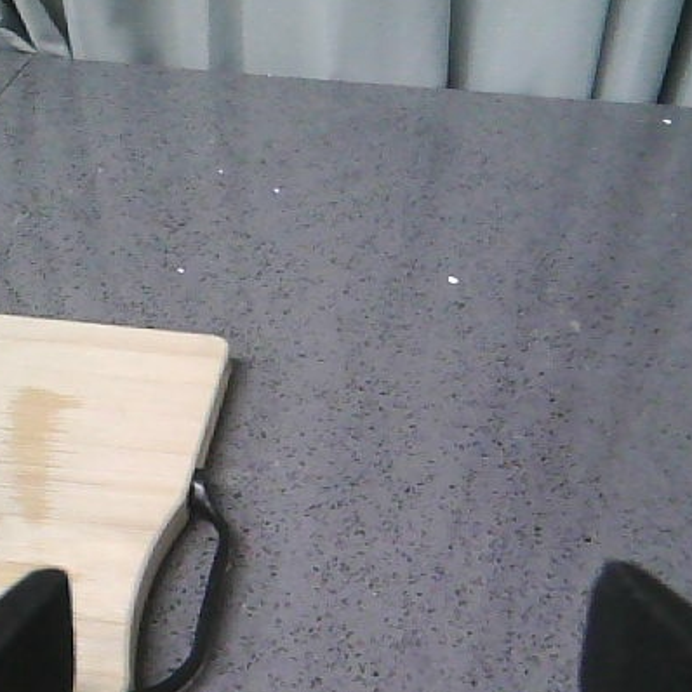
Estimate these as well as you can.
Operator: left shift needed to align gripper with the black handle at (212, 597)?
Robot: yep
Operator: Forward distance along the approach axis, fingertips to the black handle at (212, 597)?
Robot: 170 millimetres
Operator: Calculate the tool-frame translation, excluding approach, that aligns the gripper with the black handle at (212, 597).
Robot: left: 47 millimetres, then down: 110 millimetres
